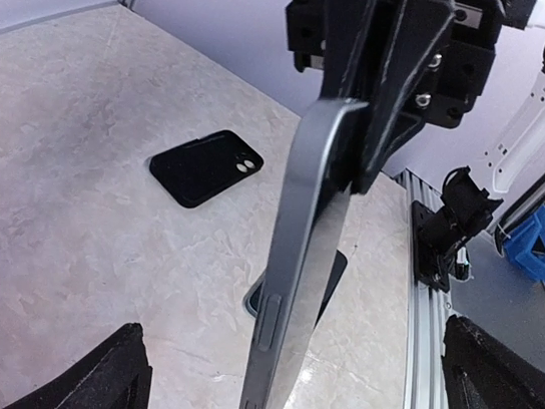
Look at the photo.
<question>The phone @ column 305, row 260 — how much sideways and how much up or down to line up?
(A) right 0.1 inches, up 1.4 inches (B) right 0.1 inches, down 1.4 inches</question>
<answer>A</answer>
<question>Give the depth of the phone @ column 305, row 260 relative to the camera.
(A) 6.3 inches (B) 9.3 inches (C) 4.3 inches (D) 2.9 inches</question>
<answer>D</answer>
